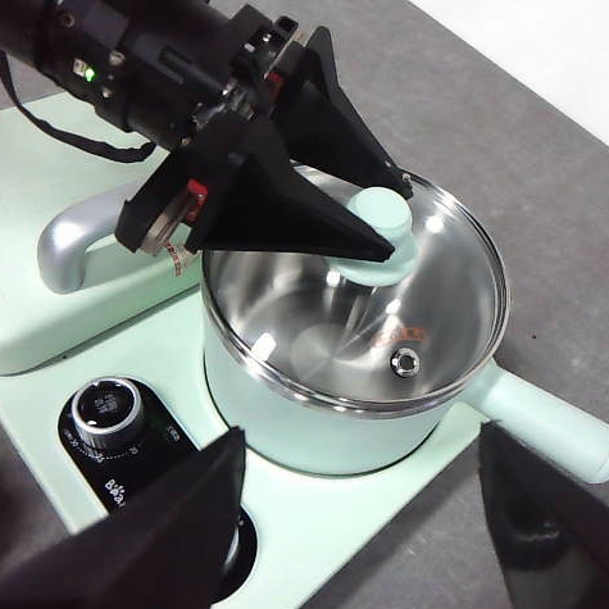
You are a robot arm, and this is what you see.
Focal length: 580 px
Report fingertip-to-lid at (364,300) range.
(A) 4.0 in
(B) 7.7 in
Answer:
(B) 7.7 in
